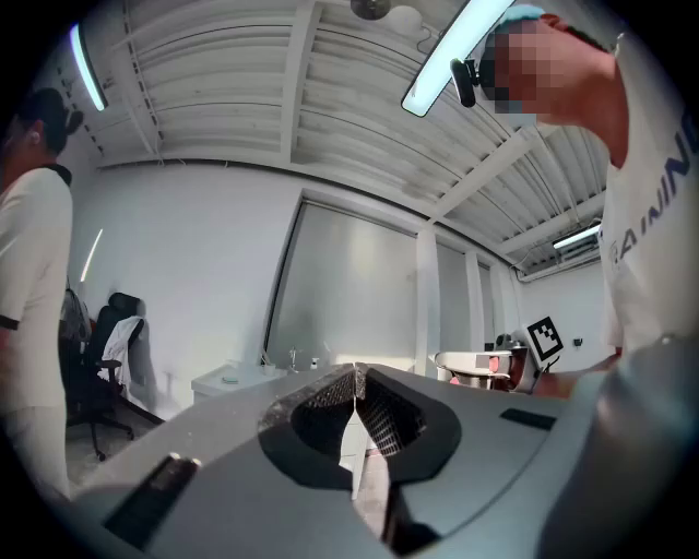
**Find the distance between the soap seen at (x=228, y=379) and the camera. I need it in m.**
About 0.748 m

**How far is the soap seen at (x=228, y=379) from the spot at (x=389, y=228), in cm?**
About 210.4 cm

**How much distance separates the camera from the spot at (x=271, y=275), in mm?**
About 1261 mm

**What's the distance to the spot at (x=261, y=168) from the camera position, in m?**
About 1.488 m

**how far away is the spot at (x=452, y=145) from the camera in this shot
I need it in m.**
About 1.142 m

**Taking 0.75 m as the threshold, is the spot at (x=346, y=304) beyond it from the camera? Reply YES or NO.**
YES

